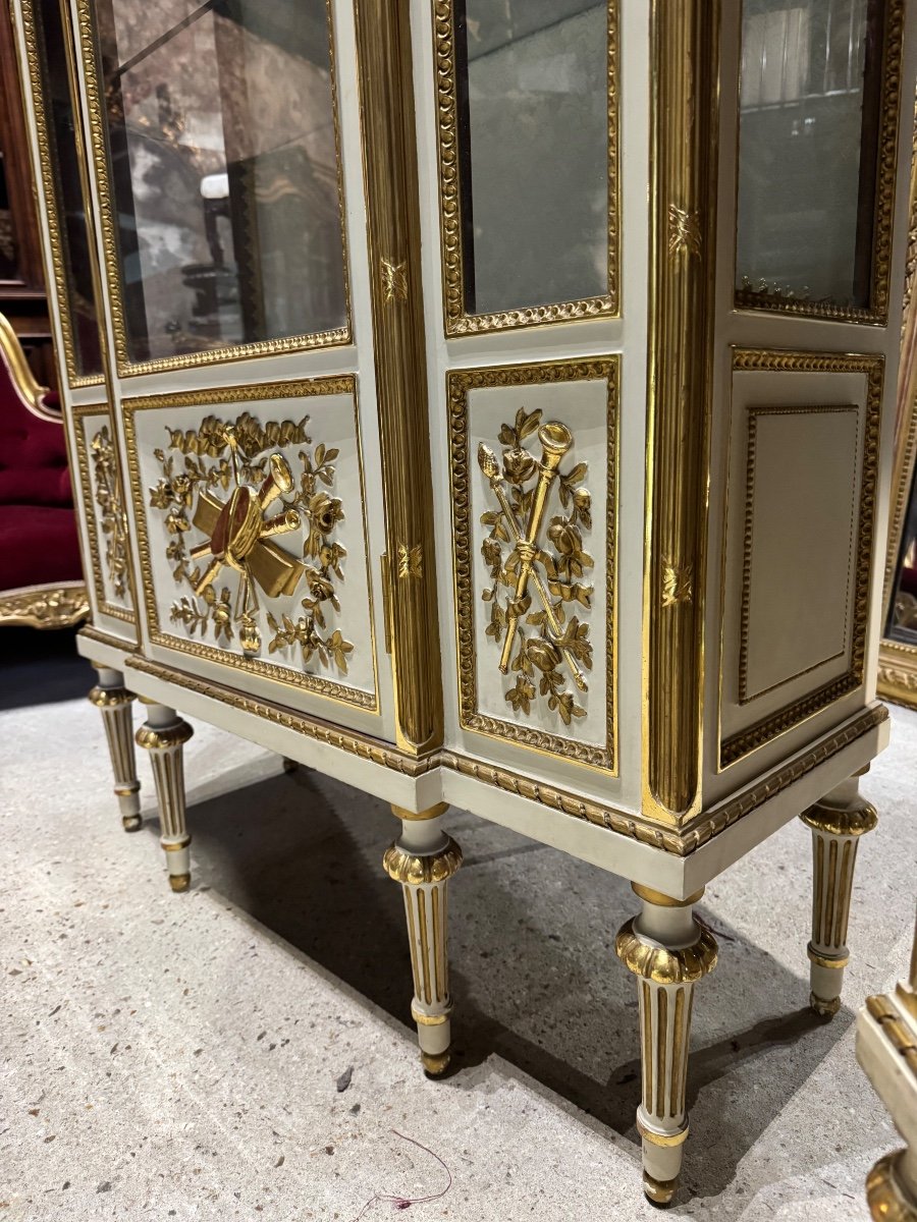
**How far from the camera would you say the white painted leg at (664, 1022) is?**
103.5 cm.

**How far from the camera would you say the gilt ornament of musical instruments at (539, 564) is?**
103.1 cm.

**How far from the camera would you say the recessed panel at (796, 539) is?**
104.8 cm.

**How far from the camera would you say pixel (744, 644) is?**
100.3 cm.

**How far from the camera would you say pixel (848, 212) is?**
108.0 cm.

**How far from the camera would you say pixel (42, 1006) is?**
137.1 cm.

